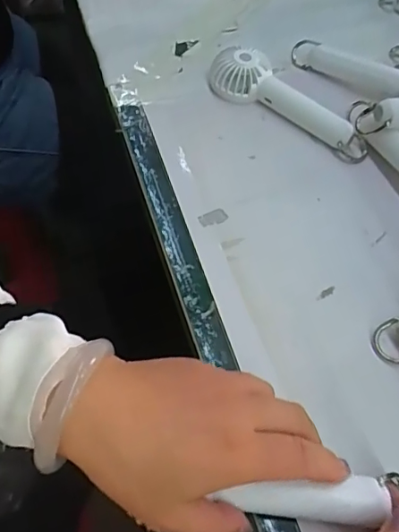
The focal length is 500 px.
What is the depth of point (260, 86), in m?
0.453
